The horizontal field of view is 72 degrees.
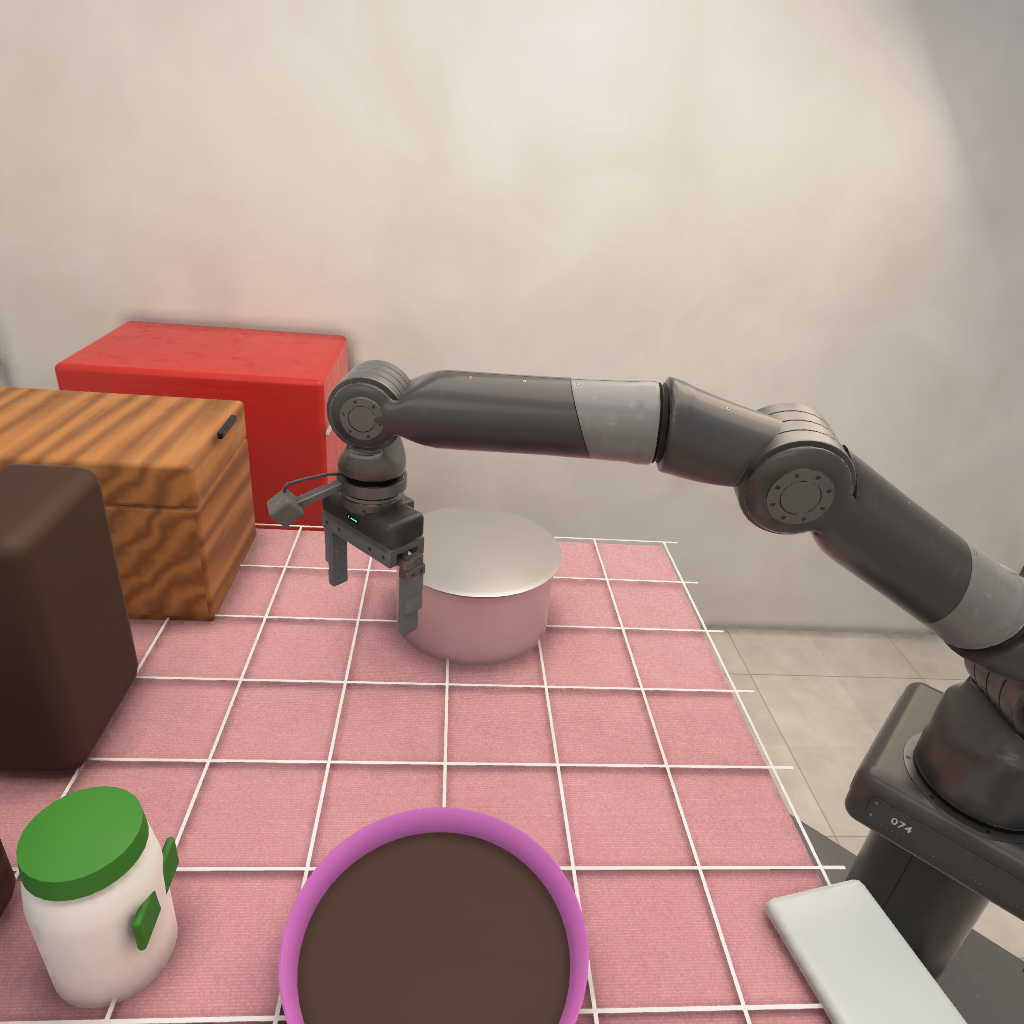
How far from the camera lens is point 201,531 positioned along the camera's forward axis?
1.07m

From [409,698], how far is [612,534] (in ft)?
4.45

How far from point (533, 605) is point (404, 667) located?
22.2cm

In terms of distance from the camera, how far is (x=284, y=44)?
63.37 inches

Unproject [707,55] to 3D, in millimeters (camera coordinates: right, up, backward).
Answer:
(462, 1078, -1672)

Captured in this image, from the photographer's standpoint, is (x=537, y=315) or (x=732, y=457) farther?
(x=537, y=315)

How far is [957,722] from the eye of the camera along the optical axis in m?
0.85

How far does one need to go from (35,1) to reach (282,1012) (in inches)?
78.33

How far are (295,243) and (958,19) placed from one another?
1.68 metres

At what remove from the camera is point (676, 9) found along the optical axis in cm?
162.5

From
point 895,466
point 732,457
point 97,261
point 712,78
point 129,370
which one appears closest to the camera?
point 732,457

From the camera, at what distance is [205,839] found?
81.3 cm

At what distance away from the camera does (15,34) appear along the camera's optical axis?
5.149 feet

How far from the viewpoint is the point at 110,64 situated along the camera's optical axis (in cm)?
160.7

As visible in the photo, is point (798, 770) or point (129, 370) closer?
point (129, 370)

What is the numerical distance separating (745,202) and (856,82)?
0.35m

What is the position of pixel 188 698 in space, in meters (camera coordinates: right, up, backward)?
(-0.458, -0.264, -1.001)

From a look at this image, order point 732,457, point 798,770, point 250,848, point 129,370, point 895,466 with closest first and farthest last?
1. point 732,457
2. point 250,848
3. point 129,370
4. point 798,770
5. point 895,466

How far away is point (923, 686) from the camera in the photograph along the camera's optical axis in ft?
3.42

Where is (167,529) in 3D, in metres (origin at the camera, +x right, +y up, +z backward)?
(-0.518, -0.026, -1.065)

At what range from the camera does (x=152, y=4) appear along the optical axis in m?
1.56

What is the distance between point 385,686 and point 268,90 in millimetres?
1428

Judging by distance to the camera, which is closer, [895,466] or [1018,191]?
[1018,191]
